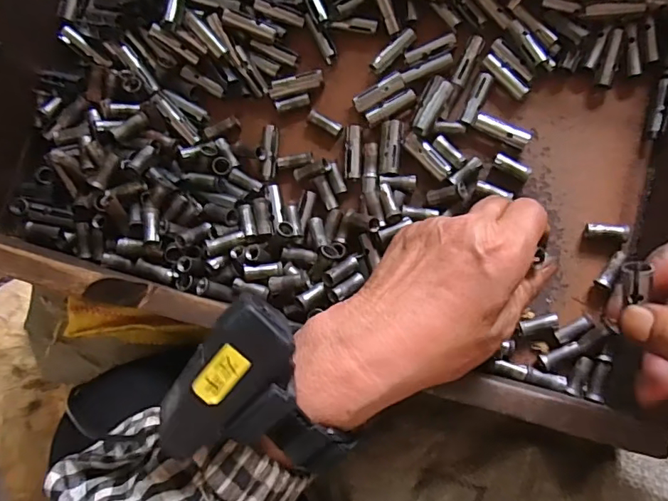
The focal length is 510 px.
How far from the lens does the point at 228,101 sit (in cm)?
36.9

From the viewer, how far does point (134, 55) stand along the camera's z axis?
1.187 feet

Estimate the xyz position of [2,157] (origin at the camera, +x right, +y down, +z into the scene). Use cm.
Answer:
(-22.6, -6.3, 35.7)

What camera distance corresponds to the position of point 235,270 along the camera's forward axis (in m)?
0.330

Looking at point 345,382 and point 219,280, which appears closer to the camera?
point 345,382

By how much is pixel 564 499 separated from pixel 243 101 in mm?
337

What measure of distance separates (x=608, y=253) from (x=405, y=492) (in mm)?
202

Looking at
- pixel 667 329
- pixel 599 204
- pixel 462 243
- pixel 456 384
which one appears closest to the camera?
pixel 667 329

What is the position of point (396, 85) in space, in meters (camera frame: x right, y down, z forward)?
(0.043, -0.112, 0.346)

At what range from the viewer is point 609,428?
0.262 metres

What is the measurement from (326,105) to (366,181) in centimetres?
6.6

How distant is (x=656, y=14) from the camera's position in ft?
1.064

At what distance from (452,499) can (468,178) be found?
0.204 metres

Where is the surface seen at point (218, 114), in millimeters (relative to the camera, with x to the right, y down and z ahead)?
(-83, -98, 370)

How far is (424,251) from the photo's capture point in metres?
0.256

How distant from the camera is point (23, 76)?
1.167 ft

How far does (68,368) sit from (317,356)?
27.7 centimetres

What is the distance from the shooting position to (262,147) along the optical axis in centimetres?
35.6

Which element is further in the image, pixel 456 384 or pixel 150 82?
pixel 150 82

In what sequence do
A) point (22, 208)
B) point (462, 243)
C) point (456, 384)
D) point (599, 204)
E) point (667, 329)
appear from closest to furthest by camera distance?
point (667, 329) < point (462, 243) < point (456, 384) < point (599, 204) < point (22, 208)

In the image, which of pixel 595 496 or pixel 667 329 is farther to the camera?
pixel 595 496

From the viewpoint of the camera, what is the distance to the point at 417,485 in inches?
12.69

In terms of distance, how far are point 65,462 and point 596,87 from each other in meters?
0.384
